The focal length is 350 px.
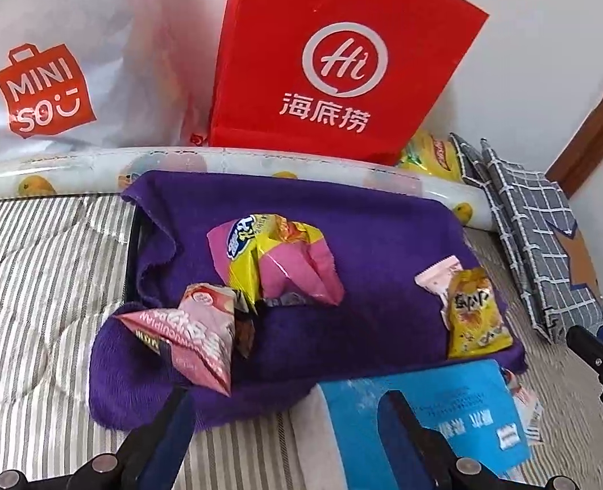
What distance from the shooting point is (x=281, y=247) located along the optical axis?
0.758 ft

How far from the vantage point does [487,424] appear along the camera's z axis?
184 millimetres

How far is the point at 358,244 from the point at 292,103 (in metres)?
0.162

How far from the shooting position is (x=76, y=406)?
17.4 centimetres

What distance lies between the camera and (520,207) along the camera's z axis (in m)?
0.400

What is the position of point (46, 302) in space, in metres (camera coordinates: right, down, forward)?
(-0.196, 0.036, 0.216)

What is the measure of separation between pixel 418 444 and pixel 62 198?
0.359 m

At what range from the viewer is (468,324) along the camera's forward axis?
264mm

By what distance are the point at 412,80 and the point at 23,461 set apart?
0.466m

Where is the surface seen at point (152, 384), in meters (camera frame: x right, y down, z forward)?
(-0.083, 0.075, 0.170)

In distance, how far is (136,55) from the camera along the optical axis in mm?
247

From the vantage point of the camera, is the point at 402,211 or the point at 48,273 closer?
the point at 48,273

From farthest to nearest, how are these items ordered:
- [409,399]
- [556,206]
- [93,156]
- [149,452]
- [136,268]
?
[556,206]
[93,156]
[136,268]
[409,399]
[149,452]

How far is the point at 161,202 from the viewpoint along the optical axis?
294 millimetres

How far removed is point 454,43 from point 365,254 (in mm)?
246

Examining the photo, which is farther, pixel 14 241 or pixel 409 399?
pixel 14 241

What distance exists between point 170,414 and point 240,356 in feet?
0.463

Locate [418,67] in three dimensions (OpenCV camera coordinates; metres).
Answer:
(0.121, -0.189, 0.319)

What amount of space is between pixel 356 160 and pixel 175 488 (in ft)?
1.145

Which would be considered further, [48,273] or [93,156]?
[93,156]

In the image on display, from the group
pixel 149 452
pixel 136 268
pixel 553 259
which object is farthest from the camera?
pixel 553 259

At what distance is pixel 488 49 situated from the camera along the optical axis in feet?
1.356

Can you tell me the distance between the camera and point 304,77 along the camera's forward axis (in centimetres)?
32.4
